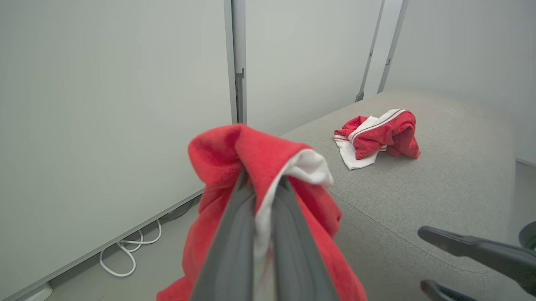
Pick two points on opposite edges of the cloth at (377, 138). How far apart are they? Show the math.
Actual size: about 17.1 cm
Edges: (337, 145), (414, 132)
Size in pixels = sqrt((414 - 337)^2 + (145 - 132)^2) = 78 px
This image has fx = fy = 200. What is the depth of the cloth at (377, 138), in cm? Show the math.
Depth = focal length * actual size / size in pixels = 200 * 17.1 / 78 = 43.8 cm
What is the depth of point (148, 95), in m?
0.533
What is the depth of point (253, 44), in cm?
70.4
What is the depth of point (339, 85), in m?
1.239
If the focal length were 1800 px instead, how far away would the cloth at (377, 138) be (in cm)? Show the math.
Depth = focal length * actual size / size in pixels = 1800 * 17.1 / 78 = 394.6 cm
